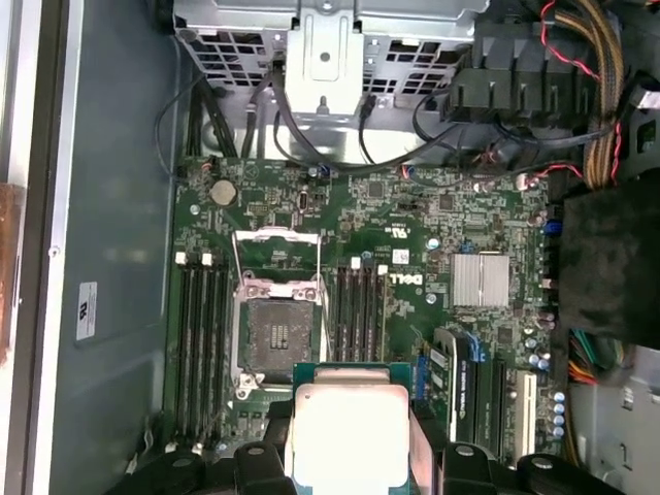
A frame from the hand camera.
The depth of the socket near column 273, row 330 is 32.7 centimeters.
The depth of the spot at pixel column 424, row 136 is 32.1 centimeters.
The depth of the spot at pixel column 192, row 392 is 32.3 centimeters.
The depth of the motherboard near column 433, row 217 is 33.4 centimeters.
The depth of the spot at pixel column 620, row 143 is 26.0 centimeters.
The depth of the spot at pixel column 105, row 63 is 22.1 centimeters.
